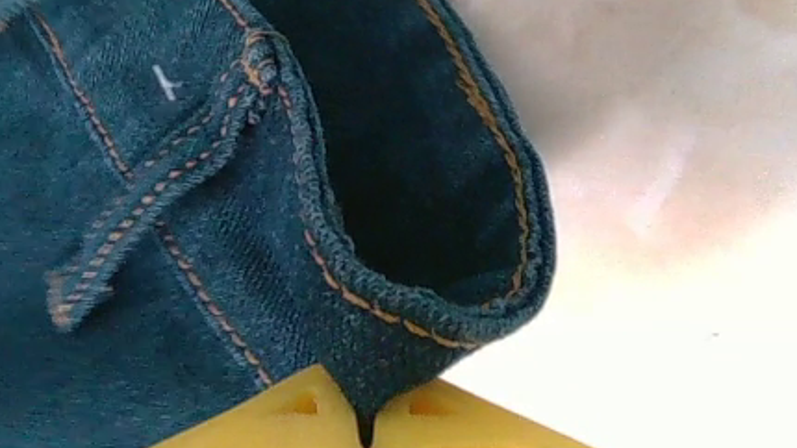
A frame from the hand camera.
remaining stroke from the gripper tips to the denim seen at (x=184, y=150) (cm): 6.4
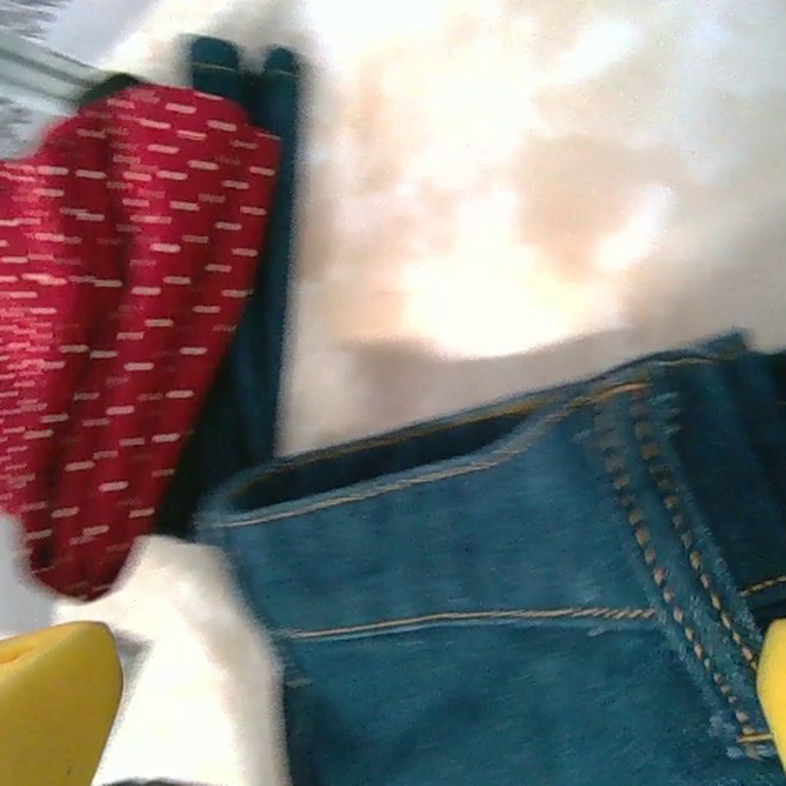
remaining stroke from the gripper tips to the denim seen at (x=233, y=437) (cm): 17.3
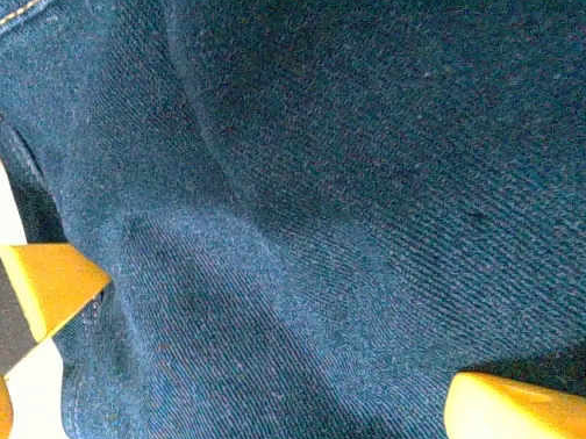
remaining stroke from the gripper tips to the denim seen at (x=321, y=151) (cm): 2.0
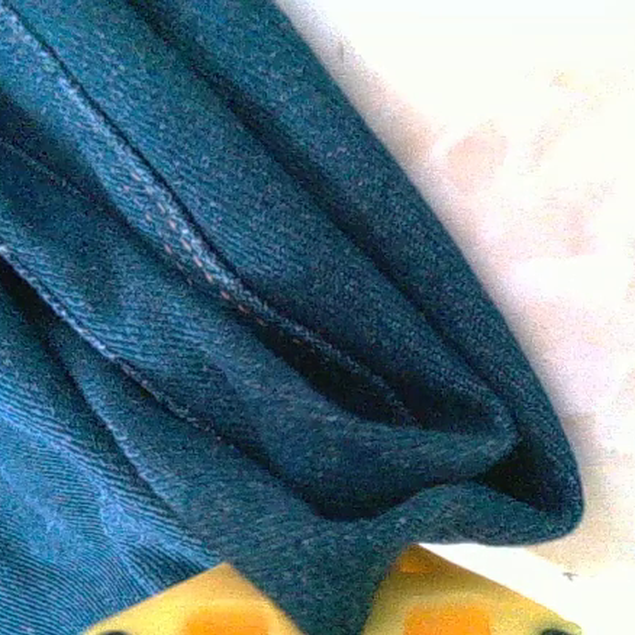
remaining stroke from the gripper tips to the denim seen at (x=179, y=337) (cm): 0.8
